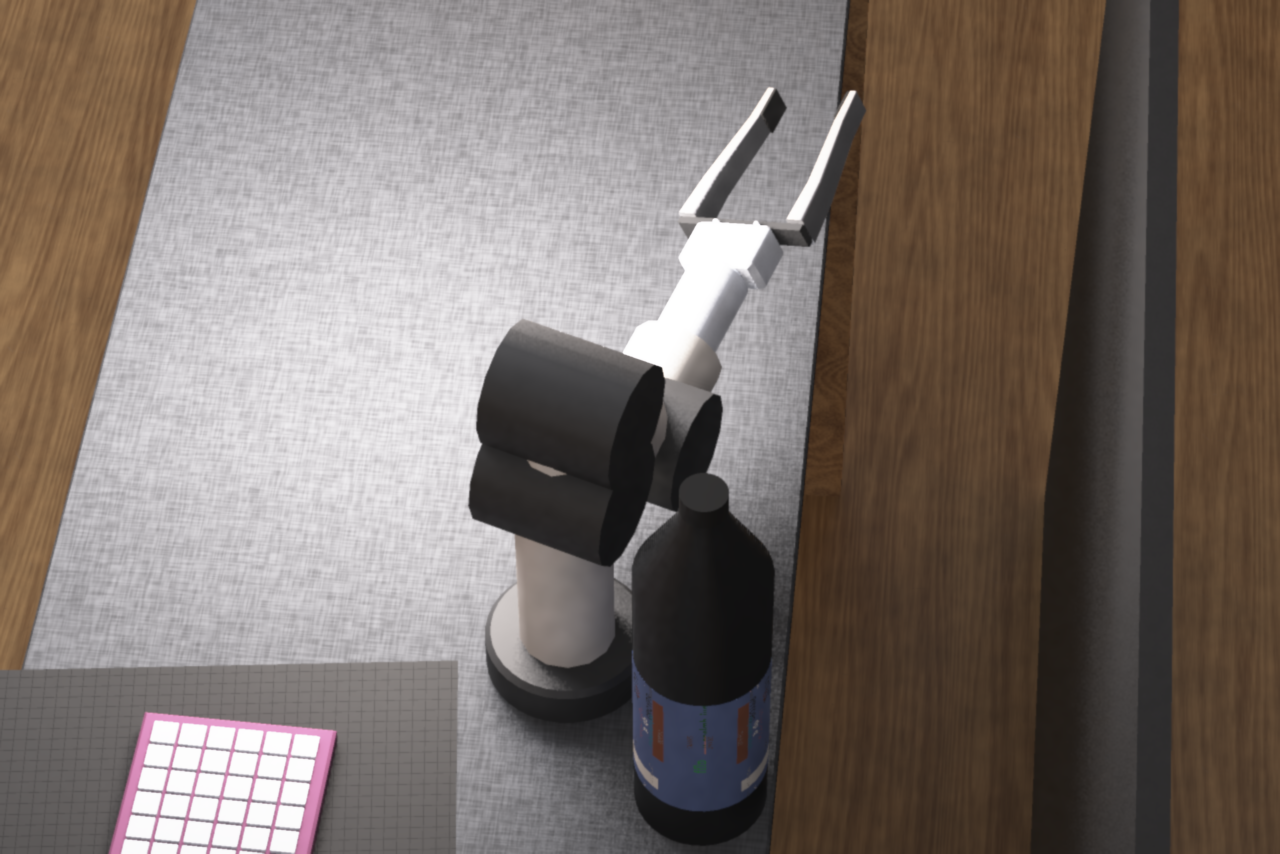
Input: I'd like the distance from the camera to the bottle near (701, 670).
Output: 2.25 m
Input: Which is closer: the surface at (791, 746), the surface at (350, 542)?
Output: the surface at (350, 542)
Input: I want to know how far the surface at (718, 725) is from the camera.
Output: 2.29 m
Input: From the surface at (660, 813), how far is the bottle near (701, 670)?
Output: 0.17 m
